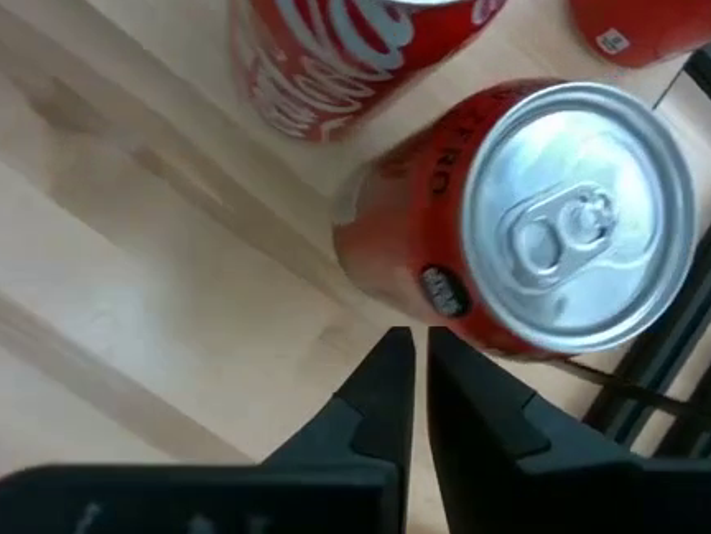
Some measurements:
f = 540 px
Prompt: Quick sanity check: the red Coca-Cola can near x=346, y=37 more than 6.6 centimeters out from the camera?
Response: yes

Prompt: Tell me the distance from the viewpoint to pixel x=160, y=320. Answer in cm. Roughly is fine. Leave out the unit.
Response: 25

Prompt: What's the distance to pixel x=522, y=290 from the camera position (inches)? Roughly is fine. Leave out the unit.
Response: 4

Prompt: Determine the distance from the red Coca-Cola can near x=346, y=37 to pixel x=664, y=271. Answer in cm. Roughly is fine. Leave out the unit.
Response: 8

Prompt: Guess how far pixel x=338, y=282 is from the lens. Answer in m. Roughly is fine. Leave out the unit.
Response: 0.27

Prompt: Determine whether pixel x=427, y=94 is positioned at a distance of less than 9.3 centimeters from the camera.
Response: no

